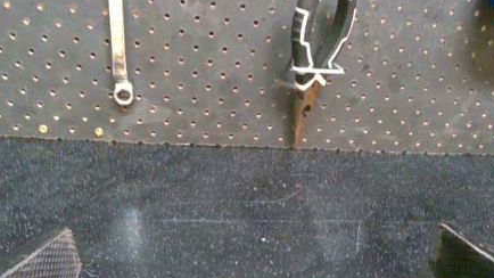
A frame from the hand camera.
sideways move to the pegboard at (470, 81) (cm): right 21.4
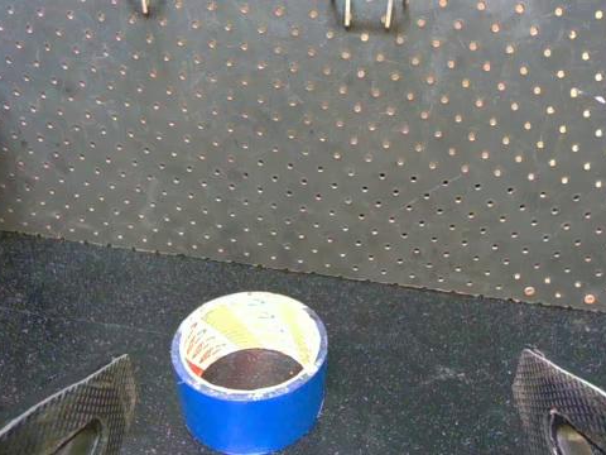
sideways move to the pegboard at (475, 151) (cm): right 11.2
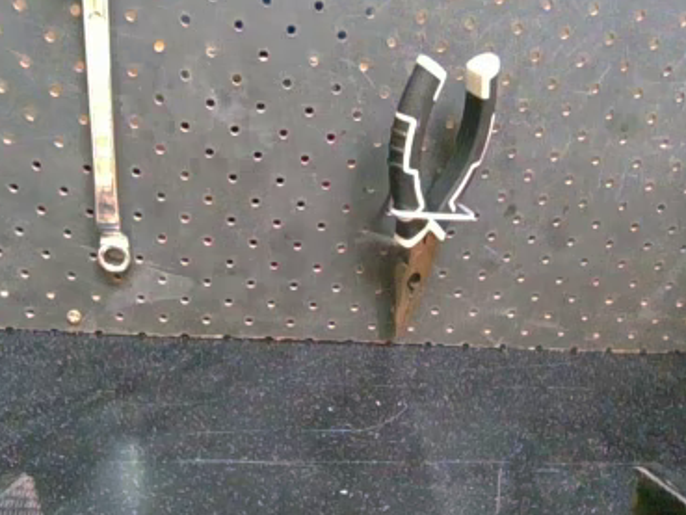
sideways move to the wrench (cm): left 13.6
